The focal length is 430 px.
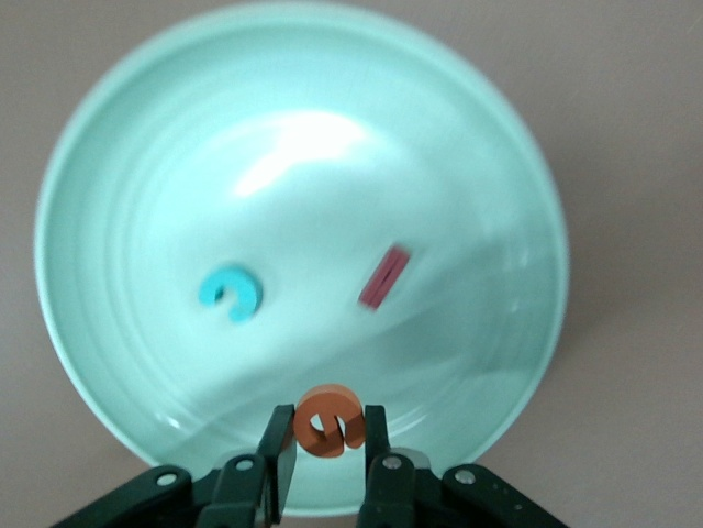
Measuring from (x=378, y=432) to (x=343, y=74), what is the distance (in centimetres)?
12.5

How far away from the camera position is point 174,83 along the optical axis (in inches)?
5.95

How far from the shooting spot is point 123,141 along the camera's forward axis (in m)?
0.156

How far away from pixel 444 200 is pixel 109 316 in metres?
0.141

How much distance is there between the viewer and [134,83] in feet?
0.479

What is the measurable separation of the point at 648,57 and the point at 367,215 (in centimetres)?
12.4

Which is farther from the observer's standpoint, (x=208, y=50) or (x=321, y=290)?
(x=321, y=290)

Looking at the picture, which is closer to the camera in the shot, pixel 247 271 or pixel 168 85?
pixel 168 85

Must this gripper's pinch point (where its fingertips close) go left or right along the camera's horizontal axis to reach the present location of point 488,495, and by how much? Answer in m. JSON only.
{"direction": "right", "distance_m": 0.042}

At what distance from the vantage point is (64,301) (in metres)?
0.162

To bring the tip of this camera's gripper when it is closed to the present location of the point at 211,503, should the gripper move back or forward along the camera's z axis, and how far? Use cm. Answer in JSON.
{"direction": "back", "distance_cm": 7.0}

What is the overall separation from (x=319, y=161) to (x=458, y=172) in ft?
0.176

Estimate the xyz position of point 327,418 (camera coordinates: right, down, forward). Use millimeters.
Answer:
(-9, 52, 148)

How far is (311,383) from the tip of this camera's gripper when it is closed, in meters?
0.026

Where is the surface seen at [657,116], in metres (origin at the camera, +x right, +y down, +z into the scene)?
(0.120, -0.061, 0.167)

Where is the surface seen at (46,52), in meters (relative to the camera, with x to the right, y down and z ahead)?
(-0.117, -0.082, 0.160)

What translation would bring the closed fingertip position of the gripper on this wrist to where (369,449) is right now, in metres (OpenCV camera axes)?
(0.015, -0.008, -0.036)

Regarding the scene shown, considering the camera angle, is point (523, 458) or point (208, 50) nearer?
point (208, 50)

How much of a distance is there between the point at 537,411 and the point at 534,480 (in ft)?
0.124

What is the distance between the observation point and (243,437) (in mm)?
188

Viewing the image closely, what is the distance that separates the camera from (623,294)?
0.185 metres

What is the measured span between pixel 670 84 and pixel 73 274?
9.56 inches

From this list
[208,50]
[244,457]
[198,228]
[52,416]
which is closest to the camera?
[244,457]

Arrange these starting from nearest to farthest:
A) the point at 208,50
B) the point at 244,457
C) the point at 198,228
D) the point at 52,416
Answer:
1. the point at 244,457
2. the point at 208,50
3. the point at 198,228
4. the point at 52,416

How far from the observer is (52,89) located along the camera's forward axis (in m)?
0.163

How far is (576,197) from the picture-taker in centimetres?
17.5

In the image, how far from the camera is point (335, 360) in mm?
184
